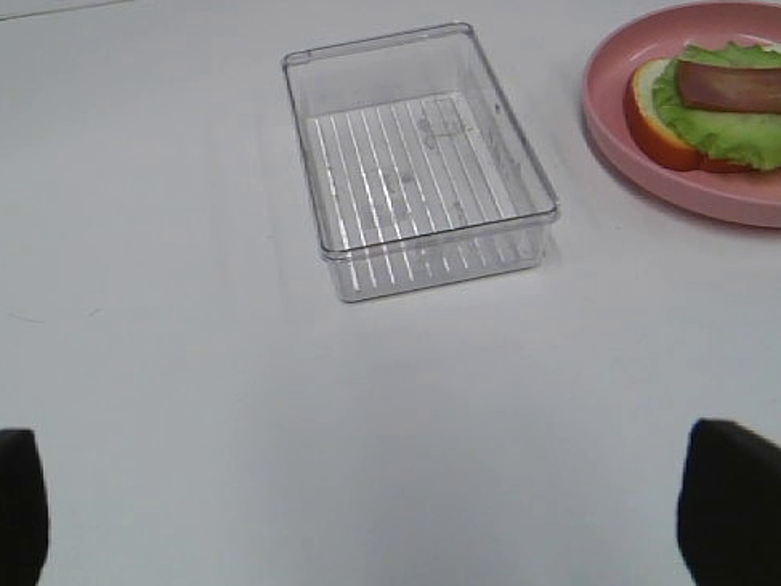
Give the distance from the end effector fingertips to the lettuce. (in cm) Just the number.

44.8

